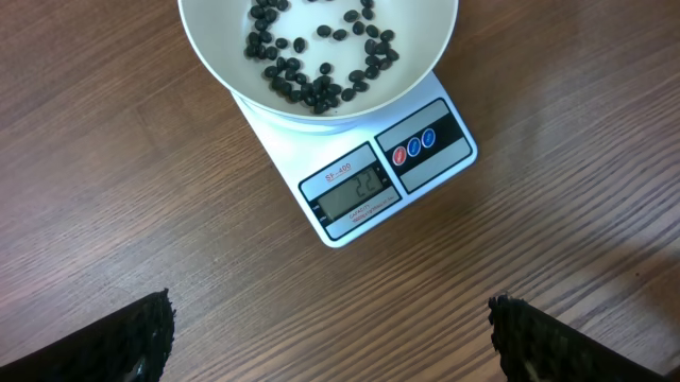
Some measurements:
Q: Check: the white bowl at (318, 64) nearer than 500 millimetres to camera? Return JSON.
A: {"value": true}
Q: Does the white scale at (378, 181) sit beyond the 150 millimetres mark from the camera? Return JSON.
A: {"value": true}
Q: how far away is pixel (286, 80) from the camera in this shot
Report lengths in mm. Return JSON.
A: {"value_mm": 260}
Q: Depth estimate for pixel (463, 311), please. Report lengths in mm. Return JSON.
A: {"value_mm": 297}
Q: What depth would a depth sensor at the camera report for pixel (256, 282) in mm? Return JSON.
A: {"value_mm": 289}
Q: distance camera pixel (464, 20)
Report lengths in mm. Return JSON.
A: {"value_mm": 317}
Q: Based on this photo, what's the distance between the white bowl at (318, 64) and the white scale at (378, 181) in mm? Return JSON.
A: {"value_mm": 104}
